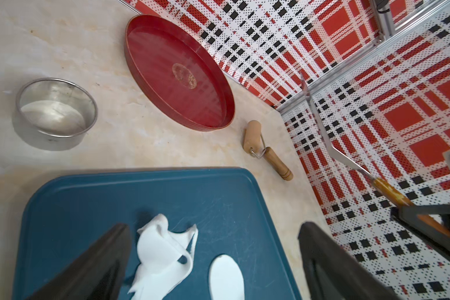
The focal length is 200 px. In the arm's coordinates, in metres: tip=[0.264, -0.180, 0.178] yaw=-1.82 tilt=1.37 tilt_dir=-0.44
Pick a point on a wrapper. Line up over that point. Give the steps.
Wrapper: at (157, 250)
Spot straight below the gripper: (90, 287)
Error right in the picture ~ 0.053 m
Error up in the picture ~ 0.035 m
Picture right, in the arm's axes = (cos(yaw), sin(yaw)) = (cos(-1.82), sin(-1.82)) = (-0.247, -0.969)
Picture up, in the arm's axes = (-sin(yaw), cos(yaw)) = (0.969, -0.247)
Move = error right * picture right + error up * picture up = 0.053 * (-0.247, -0.969) + 0.035 * (0.969, -0.247) = (0.021, -0.060) m
Target = tip + move = (0.264, -0.180) + (0.021, -0.060) = (0.285, -0.240) m
Length of the move = sqrt(0.021**2 + (-0.060)**2) = 0.064 m
Lined up before moving (within 0.02 m)? 0.064 >= 0.02, so no
